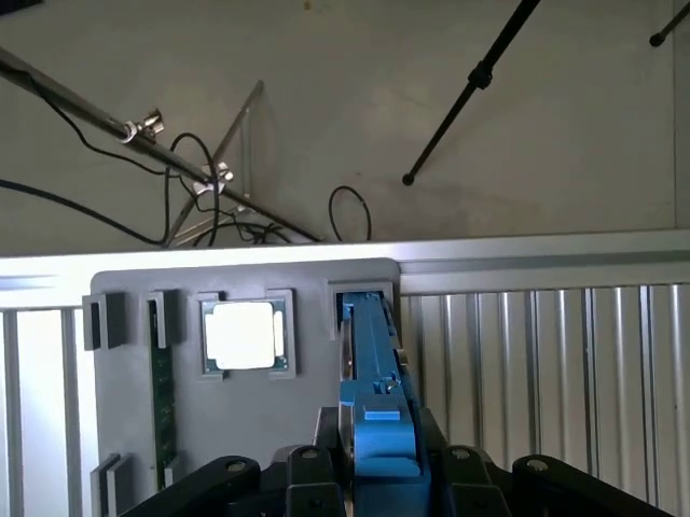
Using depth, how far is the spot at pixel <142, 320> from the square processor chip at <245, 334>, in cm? Close to 7.2 cm.
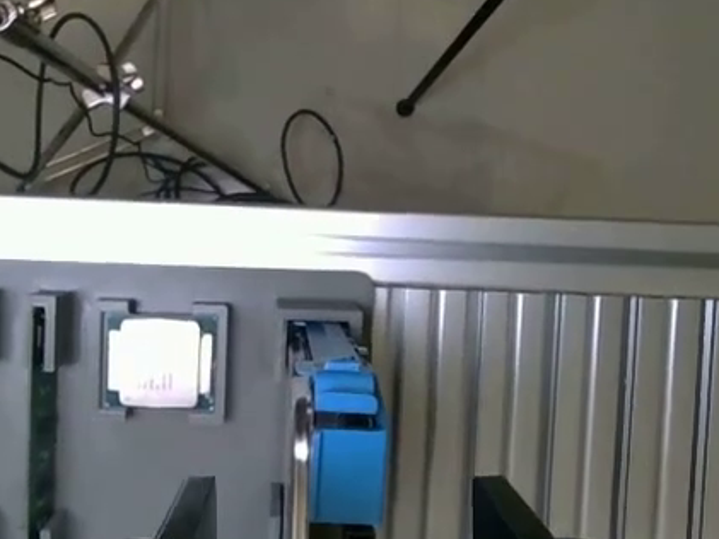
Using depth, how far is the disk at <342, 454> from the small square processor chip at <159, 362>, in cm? Close to 15.8 cm.
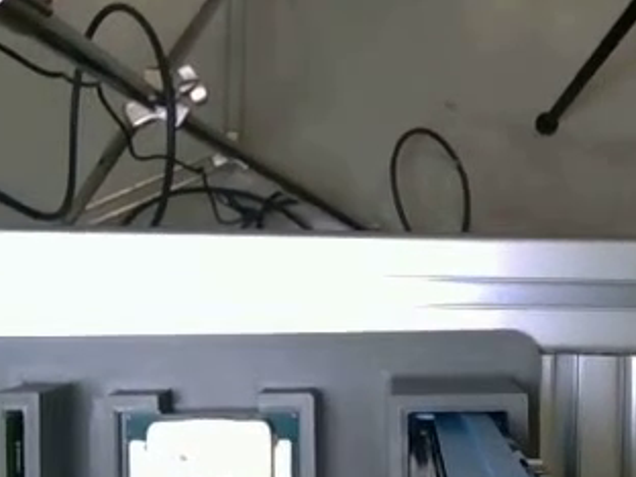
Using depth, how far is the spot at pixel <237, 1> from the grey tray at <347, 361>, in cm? Close to 97.0 cm.
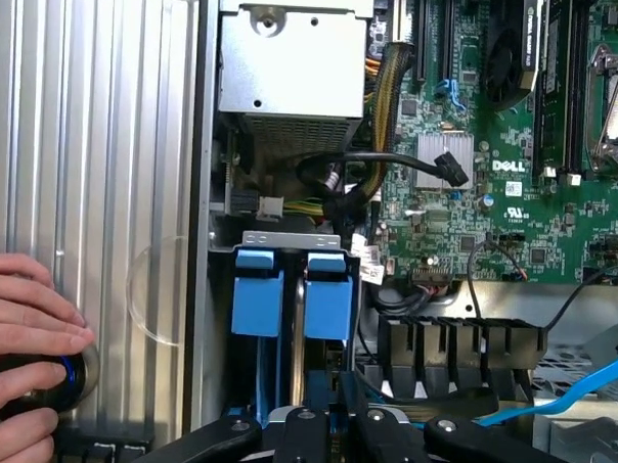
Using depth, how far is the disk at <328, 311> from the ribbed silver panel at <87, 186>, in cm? Close to 26.5 cm.
